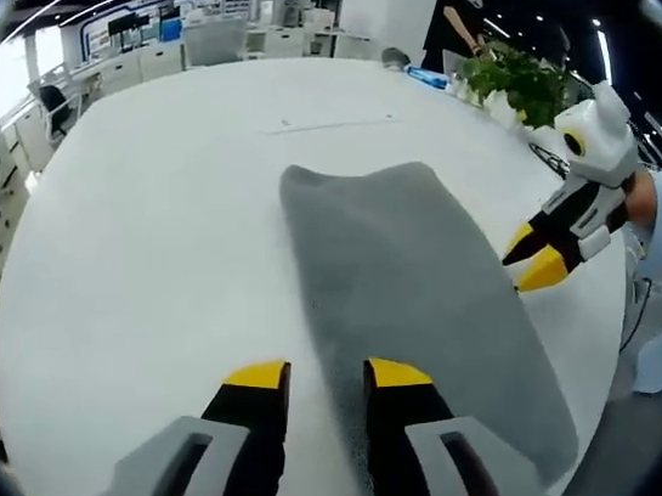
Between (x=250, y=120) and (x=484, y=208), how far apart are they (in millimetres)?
363

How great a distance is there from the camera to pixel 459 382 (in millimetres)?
145

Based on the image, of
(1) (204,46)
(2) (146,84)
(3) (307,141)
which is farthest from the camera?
(1) (204,46)

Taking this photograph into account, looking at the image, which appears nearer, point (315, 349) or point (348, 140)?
point (315, 349)

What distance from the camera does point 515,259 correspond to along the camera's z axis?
206 millimetres

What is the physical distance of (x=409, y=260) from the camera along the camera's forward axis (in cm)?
20.2

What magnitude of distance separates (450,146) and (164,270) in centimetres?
45.7

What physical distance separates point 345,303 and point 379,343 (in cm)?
3.7

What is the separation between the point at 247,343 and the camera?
0.156 metres

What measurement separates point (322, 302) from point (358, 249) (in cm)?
5.2

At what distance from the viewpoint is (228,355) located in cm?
14.8

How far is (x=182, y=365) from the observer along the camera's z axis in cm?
13.7

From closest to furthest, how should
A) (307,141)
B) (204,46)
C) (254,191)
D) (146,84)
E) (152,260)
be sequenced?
1. (152,260)
2. (254,191)
3. (307,141)
4. (146,84)
5. (204,46)

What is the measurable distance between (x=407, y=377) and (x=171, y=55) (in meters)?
2.654

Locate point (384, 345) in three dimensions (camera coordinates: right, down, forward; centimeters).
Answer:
(3.5, 6.5, 16.0)

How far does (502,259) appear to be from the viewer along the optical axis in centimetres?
21.5

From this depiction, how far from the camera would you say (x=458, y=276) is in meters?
0.196

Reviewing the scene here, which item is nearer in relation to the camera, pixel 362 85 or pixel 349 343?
pixel 349 343

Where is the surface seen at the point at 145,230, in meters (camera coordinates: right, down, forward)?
(-0.177, -0.016, 0.199)

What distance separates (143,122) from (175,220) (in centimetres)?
32.4

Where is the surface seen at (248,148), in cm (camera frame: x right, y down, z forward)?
(-10.7, -12.6, 30.3)

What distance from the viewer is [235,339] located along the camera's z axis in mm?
156

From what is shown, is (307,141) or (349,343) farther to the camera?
(307,141)
